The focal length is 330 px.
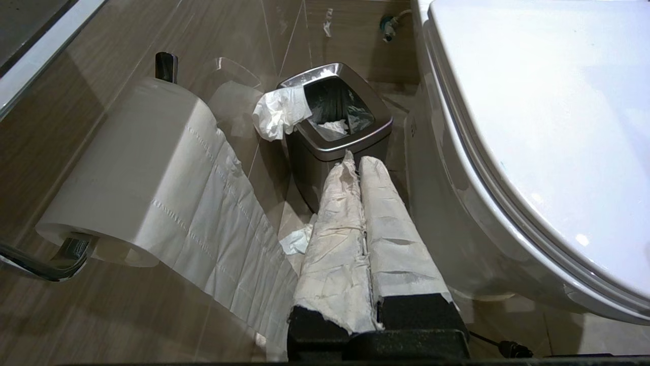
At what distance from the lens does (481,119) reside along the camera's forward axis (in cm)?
40.4

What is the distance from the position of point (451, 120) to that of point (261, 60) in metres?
0.360

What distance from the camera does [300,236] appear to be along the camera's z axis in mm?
816

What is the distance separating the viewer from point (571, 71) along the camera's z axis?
44.0 centimetres

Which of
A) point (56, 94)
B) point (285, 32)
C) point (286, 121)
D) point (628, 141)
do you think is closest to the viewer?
point (56, 94)

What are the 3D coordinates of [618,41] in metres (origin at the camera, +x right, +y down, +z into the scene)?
(0.431, -0.212, 0.472)

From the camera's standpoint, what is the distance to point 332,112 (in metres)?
0.797

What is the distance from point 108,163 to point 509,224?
1.248ft

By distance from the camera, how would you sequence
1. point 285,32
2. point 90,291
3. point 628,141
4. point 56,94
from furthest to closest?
point 285,32, point 628,141, point 90,291, point 56,94

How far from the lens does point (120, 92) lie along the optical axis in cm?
26.5

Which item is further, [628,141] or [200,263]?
[628,141]

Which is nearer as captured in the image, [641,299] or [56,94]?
[56,94]

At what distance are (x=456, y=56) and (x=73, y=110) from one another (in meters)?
0.458

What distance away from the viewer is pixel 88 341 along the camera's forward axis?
0.848 feet

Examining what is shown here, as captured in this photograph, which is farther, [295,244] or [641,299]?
[295,244]

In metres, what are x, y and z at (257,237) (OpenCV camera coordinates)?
(-0.067, 0.051, 0.329)

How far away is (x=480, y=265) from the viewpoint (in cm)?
54.2

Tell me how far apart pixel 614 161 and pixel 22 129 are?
1.763ft

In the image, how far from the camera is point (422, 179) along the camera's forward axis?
0.773 meters

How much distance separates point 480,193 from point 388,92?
0.794m

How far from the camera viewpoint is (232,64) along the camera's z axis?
472mm

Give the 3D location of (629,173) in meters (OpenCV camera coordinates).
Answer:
(0.338, -0.015, 0.355)

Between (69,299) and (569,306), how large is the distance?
1.618ft
